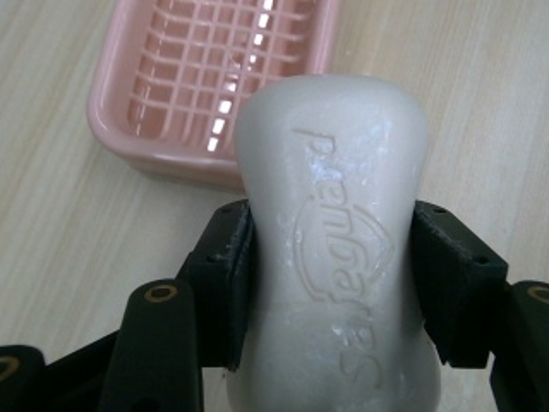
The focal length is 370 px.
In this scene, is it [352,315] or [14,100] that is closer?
[352,315]

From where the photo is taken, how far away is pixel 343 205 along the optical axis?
0.241 feet

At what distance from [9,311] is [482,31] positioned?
0.246 m

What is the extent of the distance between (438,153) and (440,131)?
1.1cm

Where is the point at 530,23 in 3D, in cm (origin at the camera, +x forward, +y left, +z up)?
(16.8, -12.2, 8.7)

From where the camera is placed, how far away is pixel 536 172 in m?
0.158

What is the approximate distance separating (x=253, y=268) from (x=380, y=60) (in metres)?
0.132

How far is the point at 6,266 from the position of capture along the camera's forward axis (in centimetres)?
16.7

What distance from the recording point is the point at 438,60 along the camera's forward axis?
0.553ft

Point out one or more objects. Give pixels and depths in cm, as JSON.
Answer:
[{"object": "dish", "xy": [199, 81], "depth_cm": 15.6}]

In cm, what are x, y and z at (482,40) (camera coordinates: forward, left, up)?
(16.9, -9.8, 7.8)

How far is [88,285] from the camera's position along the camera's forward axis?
16.2cm

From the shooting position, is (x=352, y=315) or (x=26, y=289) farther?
(x=26, y=289)

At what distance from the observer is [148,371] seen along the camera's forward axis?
0.050 metres

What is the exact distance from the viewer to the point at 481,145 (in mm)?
161

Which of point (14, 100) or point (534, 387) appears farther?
point (14, 100)

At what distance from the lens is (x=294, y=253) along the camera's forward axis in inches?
2.88

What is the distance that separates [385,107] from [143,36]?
4.63 inches
